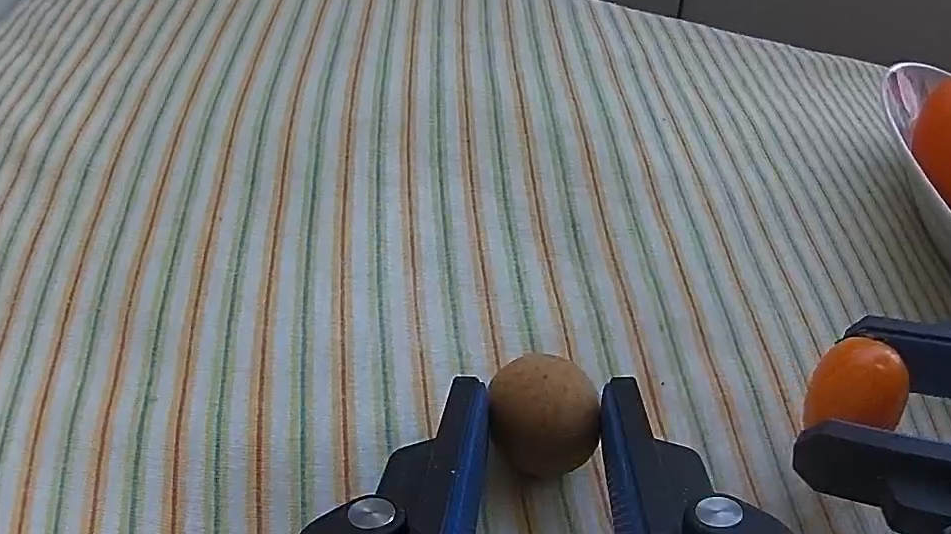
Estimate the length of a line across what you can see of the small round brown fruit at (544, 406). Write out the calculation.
Real size: about 2.7 cm
Endpoints: (544, 353), (544, 480)
Apparent size = 480 - 353 = 127 px
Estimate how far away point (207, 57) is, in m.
0.187
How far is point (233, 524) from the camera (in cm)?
10.1
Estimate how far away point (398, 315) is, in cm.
14.4
